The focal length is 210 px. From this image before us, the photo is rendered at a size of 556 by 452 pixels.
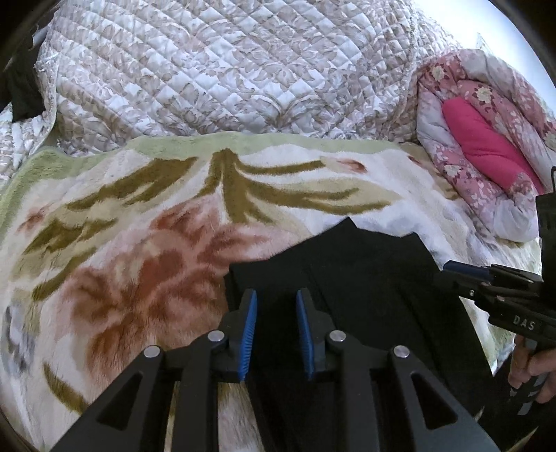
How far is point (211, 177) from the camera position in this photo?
0.249 metres

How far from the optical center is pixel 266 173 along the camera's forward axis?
10.80 inches

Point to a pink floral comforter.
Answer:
[487, 139]

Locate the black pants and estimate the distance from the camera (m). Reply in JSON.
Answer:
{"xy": [361, 271], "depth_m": 0.156}

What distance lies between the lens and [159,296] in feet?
0.479

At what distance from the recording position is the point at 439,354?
109 millimetres

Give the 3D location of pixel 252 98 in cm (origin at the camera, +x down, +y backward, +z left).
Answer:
(-24.7, -31.6, 3.9)

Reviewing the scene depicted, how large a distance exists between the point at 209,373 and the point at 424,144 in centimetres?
62.7

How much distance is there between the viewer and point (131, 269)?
16.3 cm

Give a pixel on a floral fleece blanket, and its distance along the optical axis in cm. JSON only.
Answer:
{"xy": [139, 243], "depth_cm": 18.1}

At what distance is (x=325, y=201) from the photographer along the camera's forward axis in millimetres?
248

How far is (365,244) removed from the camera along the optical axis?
0.183m

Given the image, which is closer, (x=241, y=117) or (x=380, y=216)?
(x=380, y=216)

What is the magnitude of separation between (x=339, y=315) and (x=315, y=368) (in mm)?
74

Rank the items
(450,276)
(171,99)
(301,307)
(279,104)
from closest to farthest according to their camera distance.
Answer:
(301,307), (450,276), (171,99), (279,104)

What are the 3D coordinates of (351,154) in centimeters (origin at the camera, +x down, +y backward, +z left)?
(-15.1, -34.4, -13.8)

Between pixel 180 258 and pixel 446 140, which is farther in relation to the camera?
pixel 446 140

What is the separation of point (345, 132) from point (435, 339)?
16.80 inches

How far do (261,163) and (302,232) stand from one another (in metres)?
0.131

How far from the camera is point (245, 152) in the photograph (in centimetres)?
29.8
